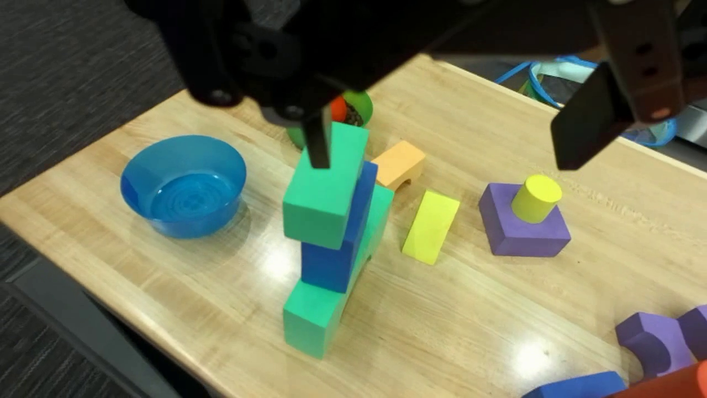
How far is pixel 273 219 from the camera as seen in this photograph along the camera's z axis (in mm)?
436

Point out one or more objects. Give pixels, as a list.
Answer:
- larger green arch [312, 320]
- squarish blue block [331, 268]
- small matte green arch [323, 202]
